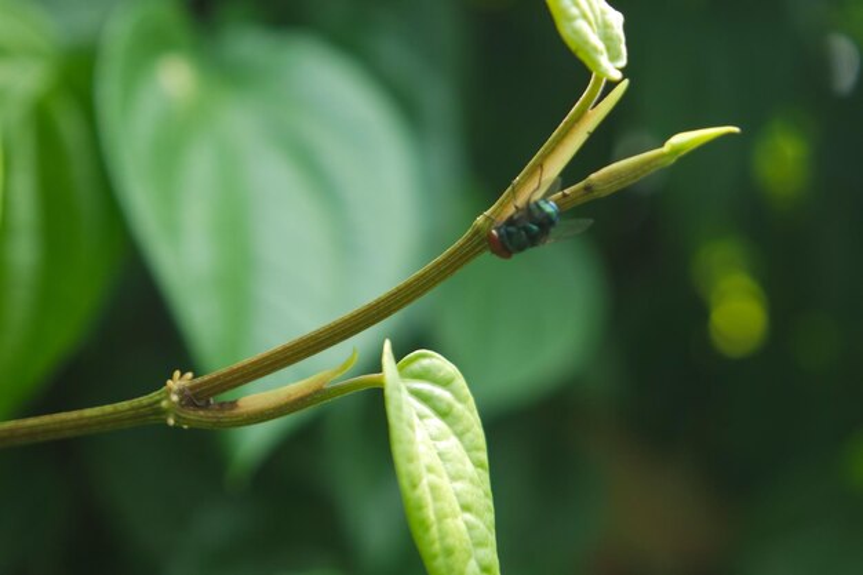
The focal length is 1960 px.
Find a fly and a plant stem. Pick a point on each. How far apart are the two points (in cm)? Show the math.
Fly: pixel (532, 226), depth ≈ 18.5 cm
Plant stem: pixel (346, 320), depth ≈ 16.9 cm
Difference in the image plane ≈ 1.9 cm
Depth difference = 18.5 - 16.9 = 1.6 cm
Straight-line distance = √(difference in the image plane² + depth difference²) = √(1.9² + 1.6²) = 2.5 cm
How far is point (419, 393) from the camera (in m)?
0.18
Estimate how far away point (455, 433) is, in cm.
18.3
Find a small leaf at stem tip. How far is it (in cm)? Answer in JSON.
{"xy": [695, 139], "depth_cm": 17.4}
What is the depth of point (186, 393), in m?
0.18
